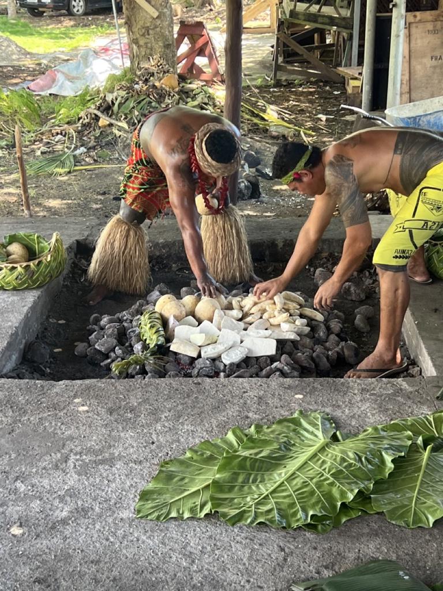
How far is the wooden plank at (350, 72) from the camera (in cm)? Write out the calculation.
Edge pixels: (336, 70), (362, 70)
Actual span ≈ 35.1 cm
Span in pixels = 362 − 336 = 26 px
Focal length ≈ 650 px
Depth = focal length × actual span ÷ span in pixels = 650 × 35.1 ÷ 26 = 877.5 cm
